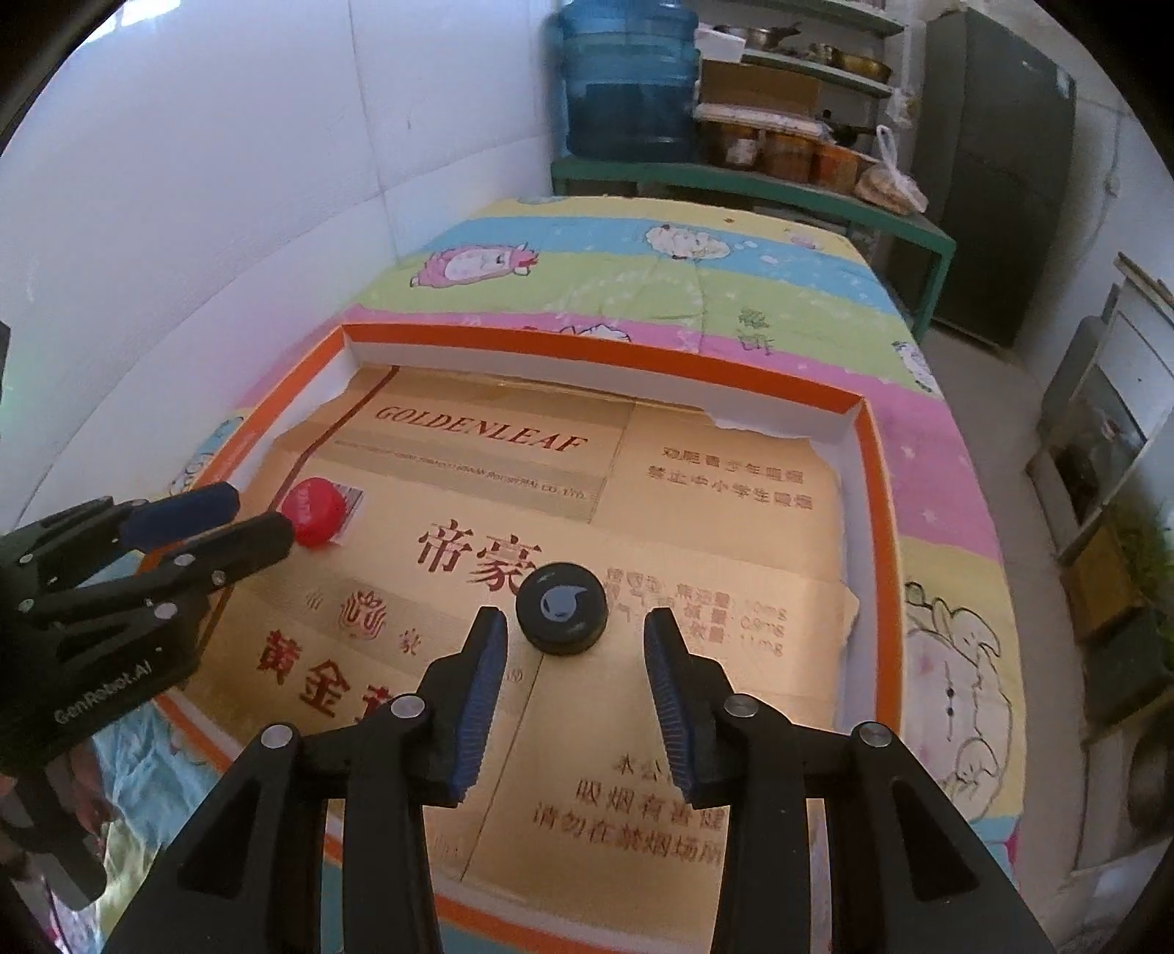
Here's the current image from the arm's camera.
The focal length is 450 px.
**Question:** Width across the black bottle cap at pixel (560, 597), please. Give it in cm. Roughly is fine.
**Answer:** about 3 cm

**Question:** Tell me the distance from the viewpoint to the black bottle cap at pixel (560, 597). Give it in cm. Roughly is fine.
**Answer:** about 14 cm

